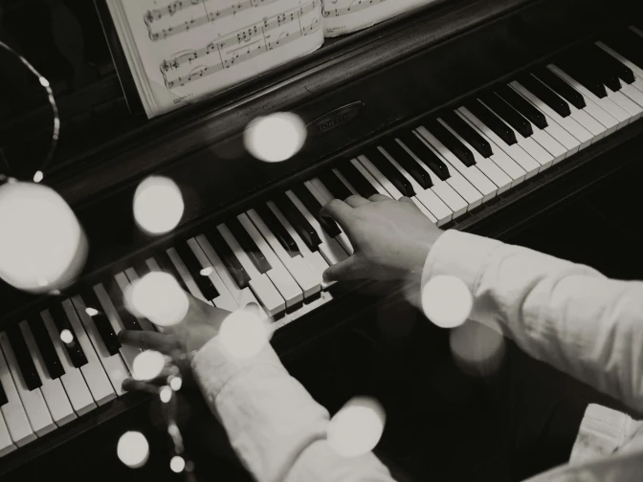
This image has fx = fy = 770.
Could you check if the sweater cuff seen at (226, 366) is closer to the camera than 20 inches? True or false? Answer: False
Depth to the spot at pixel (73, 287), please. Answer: 36.8 inches
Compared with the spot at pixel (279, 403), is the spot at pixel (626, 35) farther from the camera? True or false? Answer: True
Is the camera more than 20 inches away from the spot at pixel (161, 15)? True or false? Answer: True
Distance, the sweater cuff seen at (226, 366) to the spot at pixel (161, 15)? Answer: 15.3 inches
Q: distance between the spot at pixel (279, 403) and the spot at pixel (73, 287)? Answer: 12.3 inches
